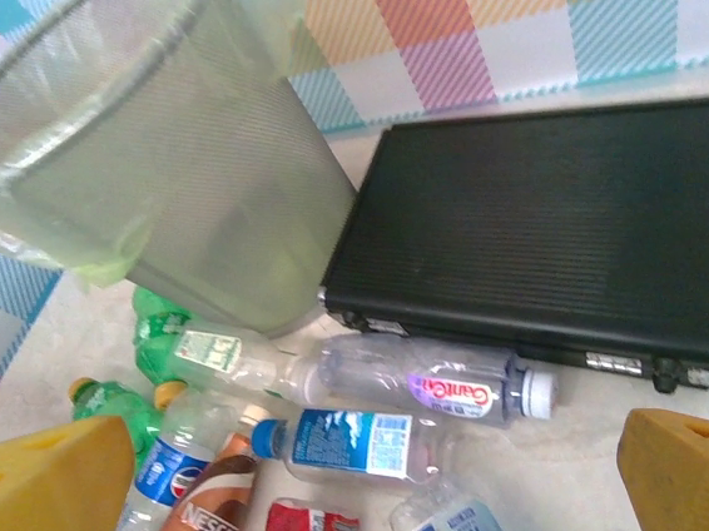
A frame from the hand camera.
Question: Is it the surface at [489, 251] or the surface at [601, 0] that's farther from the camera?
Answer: The surface at [601, 0]

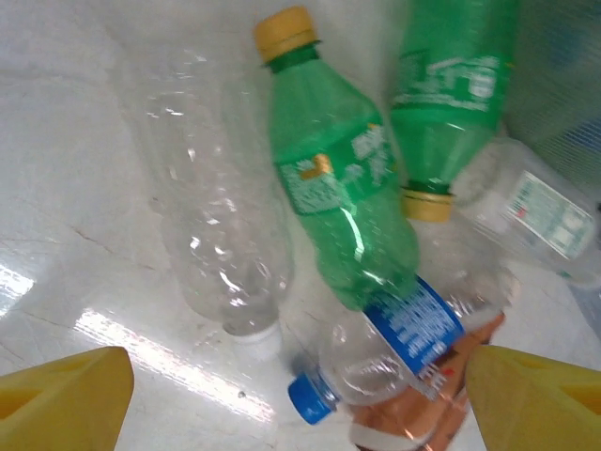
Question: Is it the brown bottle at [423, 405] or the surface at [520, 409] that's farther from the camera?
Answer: The brown bottle at [423, 405]

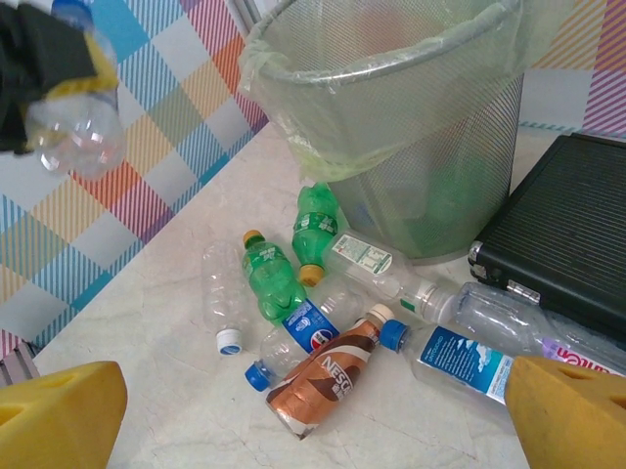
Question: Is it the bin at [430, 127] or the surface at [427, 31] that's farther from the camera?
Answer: The surface at [427, 31]

